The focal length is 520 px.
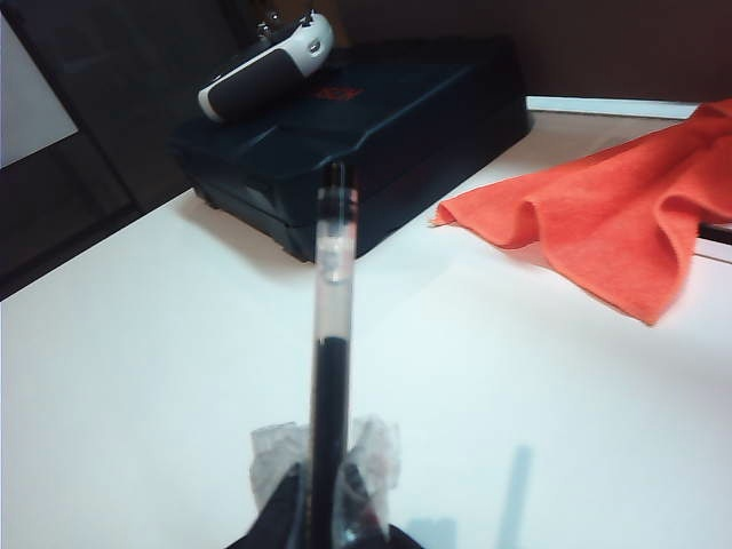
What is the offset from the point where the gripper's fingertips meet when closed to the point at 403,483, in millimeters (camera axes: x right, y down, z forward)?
(24, 67, 162)

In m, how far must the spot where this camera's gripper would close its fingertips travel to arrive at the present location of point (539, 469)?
0.176

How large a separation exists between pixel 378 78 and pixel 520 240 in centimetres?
25.1

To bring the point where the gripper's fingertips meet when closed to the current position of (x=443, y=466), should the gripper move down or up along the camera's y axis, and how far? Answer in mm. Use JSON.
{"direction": "down", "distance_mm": 59}

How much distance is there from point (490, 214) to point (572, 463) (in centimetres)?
22.0

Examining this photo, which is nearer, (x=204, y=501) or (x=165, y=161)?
(x=204, y=501)

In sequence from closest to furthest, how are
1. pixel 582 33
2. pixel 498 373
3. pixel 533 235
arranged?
pixel 498 373 → pixel 533 235 → pixel 582 33

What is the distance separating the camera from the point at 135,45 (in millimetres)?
2300

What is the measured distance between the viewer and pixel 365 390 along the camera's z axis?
12.52 inches

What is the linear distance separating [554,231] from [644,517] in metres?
0.184

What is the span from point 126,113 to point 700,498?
101.37 inches

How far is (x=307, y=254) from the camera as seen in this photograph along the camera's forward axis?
1.485 ft

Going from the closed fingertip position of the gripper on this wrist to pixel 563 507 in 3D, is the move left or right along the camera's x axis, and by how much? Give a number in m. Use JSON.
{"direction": "right", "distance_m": 0.090}

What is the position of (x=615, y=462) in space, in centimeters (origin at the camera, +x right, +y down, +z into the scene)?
(10.7, 8.4, 23.0)

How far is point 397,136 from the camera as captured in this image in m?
0.427

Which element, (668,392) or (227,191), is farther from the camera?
(227,191)

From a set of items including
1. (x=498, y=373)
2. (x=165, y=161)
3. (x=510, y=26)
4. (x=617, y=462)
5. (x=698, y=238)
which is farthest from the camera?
(x=165, y=161)

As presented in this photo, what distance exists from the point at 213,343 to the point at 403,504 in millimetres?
226

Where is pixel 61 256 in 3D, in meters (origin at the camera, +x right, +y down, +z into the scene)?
(-1.329, -0.068, 2.233)

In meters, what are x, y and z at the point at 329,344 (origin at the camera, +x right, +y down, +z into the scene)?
(-0.008, 0.014, 0.099)

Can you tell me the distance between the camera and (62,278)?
0.647m

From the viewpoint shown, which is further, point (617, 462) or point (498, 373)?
point (498, 373)

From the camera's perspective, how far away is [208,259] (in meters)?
0.546

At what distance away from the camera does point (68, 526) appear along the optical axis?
1.032 feet

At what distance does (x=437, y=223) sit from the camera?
43.9 centimetres

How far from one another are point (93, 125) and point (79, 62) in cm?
25.2

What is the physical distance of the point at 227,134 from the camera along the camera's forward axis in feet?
1.812
